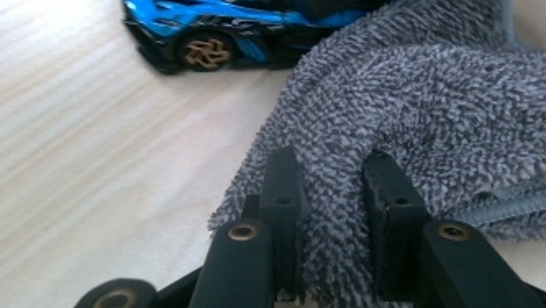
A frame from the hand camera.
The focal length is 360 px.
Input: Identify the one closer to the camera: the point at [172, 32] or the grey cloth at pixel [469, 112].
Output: The grey cloth at pixel [469, 112]
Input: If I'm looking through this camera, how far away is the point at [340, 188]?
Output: 8.7 cm
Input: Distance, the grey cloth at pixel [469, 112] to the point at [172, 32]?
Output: 10.5 cm
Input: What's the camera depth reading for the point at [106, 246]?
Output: 11.7 cm
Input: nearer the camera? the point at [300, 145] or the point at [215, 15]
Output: The point at [300, 145]
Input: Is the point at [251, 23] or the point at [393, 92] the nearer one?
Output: The point at [393, 92]
